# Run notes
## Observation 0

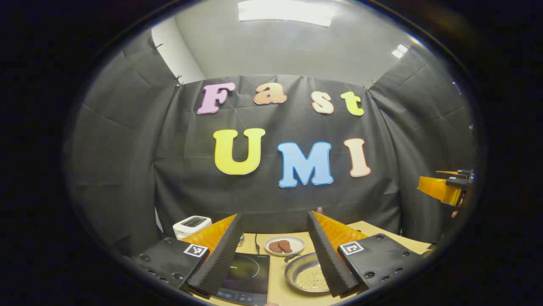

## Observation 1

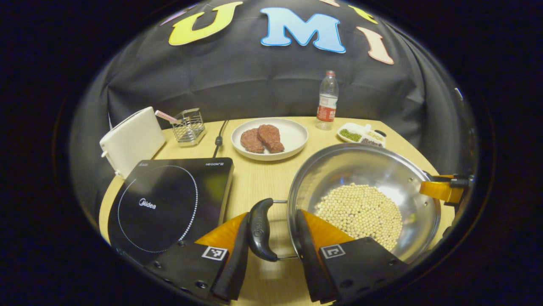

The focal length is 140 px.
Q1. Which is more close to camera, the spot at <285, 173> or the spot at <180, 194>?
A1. spot at <180, 194>

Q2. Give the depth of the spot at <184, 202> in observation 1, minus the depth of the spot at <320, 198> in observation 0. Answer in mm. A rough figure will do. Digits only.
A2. -636

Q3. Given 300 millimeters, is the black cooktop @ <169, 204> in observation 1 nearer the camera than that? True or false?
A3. true

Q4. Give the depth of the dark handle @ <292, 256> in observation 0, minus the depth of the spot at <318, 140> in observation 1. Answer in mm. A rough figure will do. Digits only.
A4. 62

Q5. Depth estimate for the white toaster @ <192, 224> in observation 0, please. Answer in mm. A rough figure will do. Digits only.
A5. 491

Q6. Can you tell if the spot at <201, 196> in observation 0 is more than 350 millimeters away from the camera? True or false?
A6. true

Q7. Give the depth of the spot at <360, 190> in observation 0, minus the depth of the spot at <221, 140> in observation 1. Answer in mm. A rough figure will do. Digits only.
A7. 442

